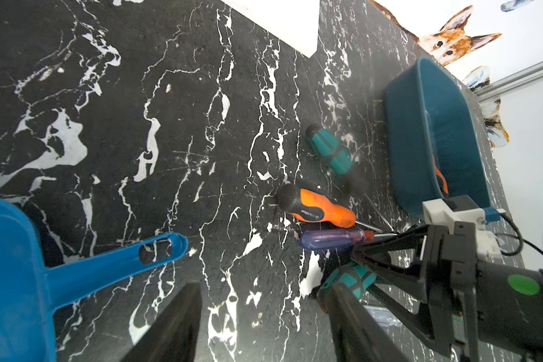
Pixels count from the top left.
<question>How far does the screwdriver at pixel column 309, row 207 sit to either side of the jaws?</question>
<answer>right by 4cm</answer>
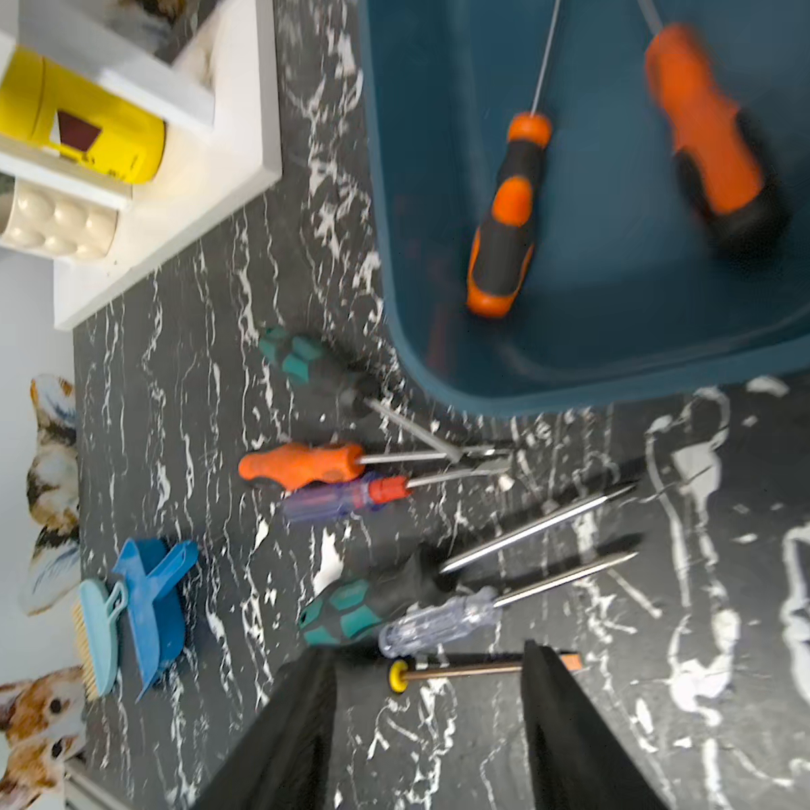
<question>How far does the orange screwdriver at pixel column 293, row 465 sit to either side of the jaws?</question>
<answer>left by 8cm</answer>
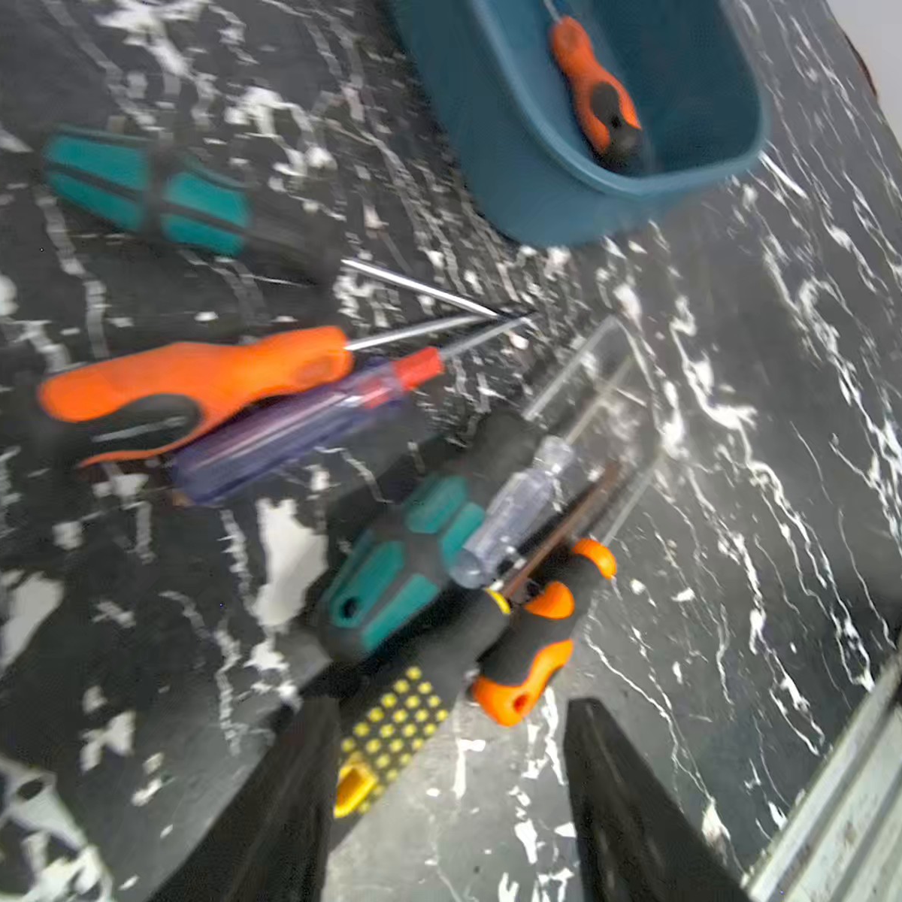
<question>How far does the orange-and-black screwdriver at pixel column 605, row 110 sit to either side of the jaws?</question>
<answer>right by 8cm</answer>
